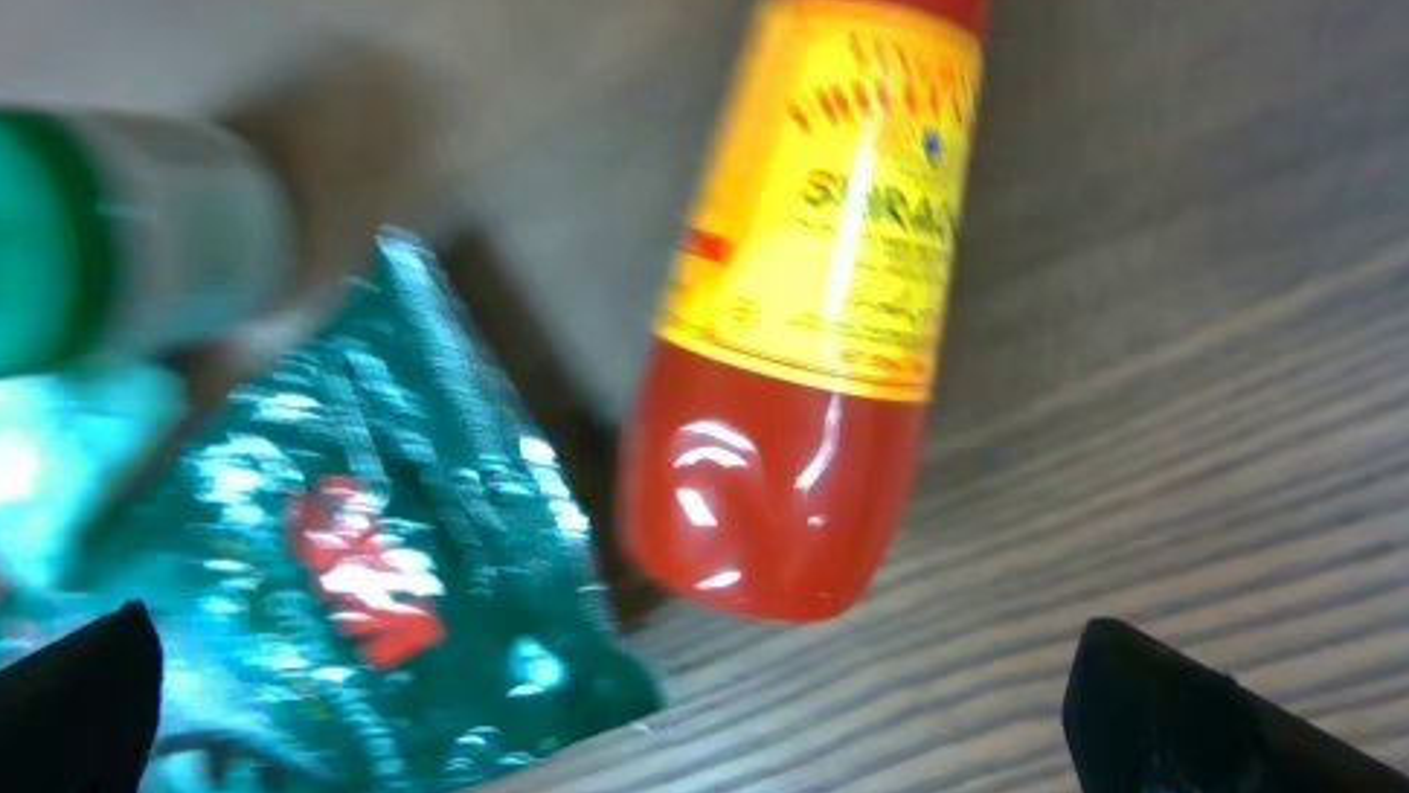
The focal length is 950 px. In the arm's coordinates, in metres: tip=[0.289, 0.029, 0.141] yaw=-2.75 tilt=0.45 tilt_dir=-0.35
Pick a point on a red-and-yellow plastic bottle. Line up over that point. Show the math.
Red-and-yellow plastic bottle: pixel (791, 364)
Spot straight below the gripper: (783, 433)
Error right in the picture ≈ 0.001 m
Error up in the picture ≈ 0.014 m
Picture right, in the arm's axes = (cos(yaw), sin(yaw)) = (cos(-2.75), sin(-2.75)) = (-0.924, -0.382)
Picture up, in the arm's axes = (-sin(yaw), cos(yaw)) = (0.382, -0.924)
Move = error right × picture right + error up × picture up = 0.001 × (-0.924, -0.382) + 0.014 × (0.382, -0.924) = (0.004, -0.013) m
New position = tip + move = (0.289, 0.029) + (0.004, -0.013) = (0.293, 0.016) m
Distance to move = √(0.004² + (-0.013)²) = 0.014 m
Lined up to begin with (within 0.02 m)? 0.014 < 0.02, so yes
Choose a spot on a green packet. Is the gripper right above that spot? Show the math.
Green packet: pixel (352, 556)
Spot straight below the gripper: (783, 433)
Error right in the picture ≈ -0.129 m
Error up in the picture ≈ -0.058 m
Picture right, in the arm's axes = (cos(yaw), sin(yaw)) = (cos(-2.75), sin(-2.75)) = (-0.924, -0.382)
Picture up, in the arm's axes = (-sin(yaw), cos(yaw)) = (0.382, -0.924)
Move = error right × picture right + error up × picture up = -0.129 × (-0.924, -0.382) + (-0.058) × (0.382, -0.924) = (0.097, 0.103) m
New position = tip + move = (0.289, 0.029) + (0.097, 0.103) = (0.386, 0.132) m
Distance to move = √(0.097² + 0.103²) = 0.141 m
Lined up (within 0.02 m)? 0.141 ≥ 0.02, so no
